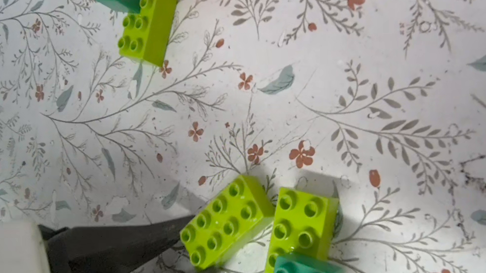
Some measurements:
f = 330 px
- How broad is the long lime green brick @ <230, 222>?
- About 32mm.
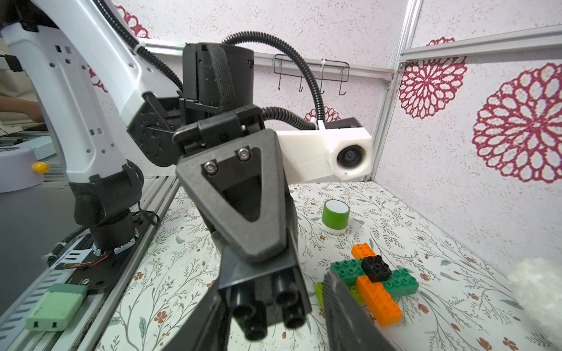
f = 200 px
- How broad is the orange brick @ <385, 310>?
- About 36mm.
